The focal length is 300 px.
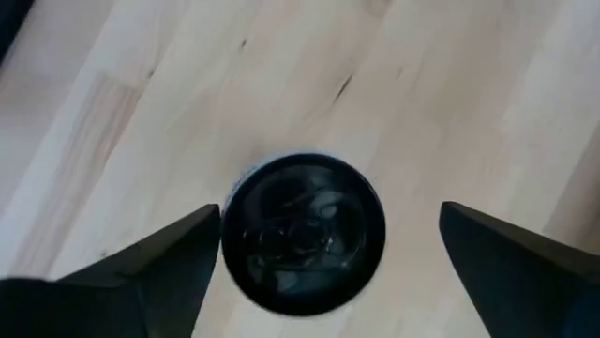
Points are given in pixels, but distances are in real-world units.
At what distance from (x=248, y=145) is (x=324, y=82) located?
8.0 cm

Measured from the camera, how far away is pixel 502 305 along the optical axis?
0.256 ft

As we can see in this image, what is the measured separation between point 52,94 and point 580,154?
1.492 feet

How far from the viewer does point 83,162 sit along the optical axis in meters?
0.227

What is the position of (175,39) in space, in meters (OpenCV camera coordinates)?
(-0.095, -0.099, 0.231)

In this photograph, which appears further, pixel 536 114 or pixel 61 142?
pixel 536 114

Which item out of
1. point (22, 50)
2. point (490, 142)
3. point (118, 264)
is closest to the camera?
point (118, 264)

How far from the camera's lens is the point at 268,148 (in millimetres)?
245

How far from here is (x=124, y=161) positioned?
0.757 feet

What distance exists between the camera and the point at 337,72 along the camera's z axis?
0.817ft

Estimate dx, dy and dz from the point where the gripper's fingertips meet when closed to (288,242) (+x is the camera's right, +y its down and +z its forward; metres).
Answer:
(-0.015, 0.008, 0.003)

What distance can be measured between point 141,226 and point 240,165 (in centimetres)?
9.0

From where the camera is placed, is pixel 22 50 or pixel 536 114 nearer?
pixel 22 50

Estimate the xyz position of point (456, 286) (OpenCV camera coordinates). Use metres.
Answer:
(0.143, 0.107, 0.275)

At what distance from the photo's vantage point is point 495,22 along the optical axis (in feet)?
0.874

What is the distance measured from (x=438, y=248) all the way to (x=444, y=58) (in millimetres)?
166

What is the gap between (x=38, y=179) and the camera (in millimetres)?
224

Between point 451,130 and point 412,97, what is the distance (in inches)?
1.81

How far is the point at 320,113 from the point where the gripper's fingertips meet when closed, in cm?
15.4

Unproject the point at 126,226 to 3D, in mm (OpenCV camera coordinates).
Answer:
(-134, 44, 234)

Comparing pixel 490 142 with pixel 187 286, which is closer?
pixel 187 286

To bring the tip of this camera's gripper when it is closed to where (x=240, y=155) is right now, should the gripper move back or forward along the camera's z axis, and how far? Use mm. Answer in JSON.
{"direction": "forward", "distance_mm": 133}

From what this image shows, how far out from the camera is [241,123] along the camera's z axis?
9.48 inches

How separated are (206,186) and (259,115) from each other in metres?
0.070

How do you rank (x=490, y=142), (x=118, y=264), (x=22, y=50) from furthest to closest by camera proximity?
(x=490, y=142), (x=22, y=50), (x=118, y=264)

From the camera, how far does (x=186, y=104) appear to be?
9.23 inches

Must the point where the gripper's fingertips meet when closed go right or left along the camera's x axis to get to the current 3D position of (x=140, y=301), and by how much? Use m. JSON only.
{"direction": "left", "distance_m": 0.043}
